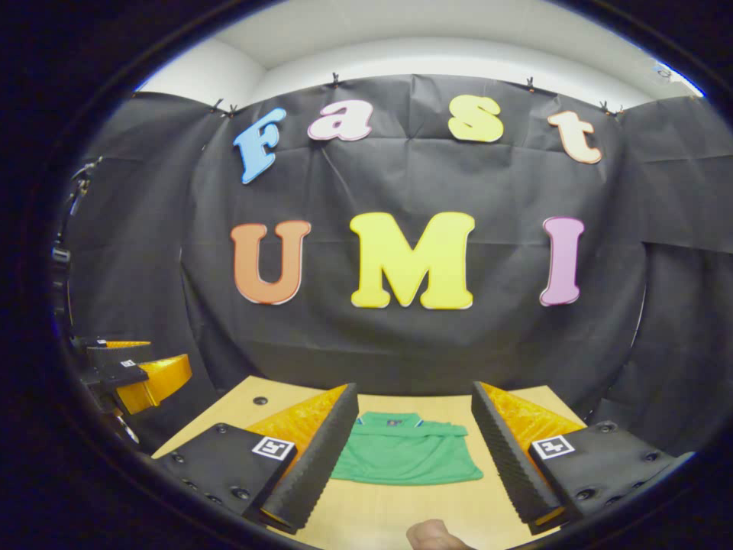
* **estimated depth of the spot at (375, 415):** 60.2 centimetres
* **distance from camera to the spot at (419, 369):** 69.3 centimetres
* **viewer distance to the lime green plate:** no lime green plate visible
